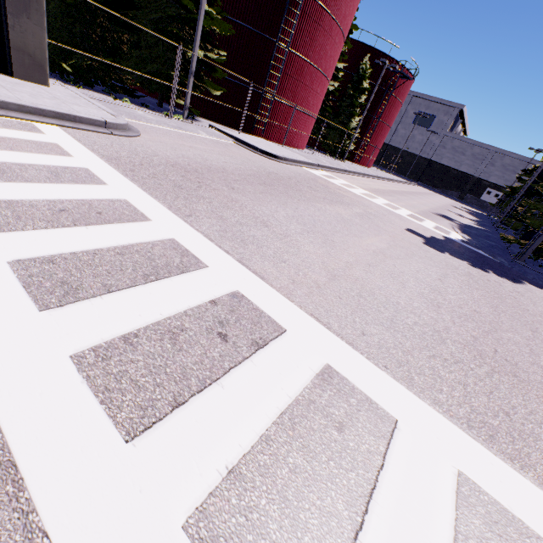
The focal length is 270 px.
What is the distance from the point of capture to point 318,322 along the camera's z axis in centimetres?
353

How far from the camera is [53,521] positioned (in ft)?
4.44

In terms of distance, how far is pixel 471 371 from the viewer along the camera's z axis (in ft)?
12.4

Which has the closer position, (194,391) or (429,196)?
(194,391)

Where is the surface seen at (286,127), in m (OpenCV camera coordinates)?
(1.24, -12.05, 22.75)

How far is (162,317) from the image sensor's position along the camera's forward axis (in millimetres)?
2707

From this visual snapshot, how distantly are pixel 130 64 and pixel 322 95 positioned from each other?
1685 cm

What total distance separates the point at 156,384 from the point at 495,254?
15124 millimetres

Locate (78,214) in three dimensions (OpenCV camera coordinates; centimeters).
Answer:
(-268, -80, 378)

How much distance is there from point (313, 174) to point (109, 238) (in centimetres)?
1369

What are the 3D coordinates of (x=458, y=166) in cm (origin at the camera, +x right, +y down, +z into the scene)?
(3943, -2208, 5722)

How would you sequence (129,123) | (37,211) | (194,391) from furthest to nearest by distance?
(129,123) > (37,211) > (194,391)

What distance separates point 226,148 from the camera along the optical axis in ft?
42.5

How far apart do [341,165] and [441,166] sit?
48.4 meters

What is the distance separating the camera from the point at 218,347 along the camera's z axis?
8.63ft

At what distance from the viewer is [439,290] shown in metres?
6.13

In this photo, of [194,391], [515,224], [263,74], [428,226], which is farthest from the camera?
[515,224]

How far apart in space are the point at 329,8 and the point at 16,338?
86.7 ft

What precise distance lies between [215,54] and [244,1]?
3.38 meters

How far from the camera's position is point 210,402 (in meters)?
2.14

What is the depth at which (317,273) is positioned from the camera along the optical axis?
4746mm

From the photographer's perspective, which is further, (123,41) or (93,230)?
(123,41)

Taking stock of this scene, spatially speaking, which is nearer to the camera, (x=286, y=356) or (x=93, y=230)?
(x=286, y=356)
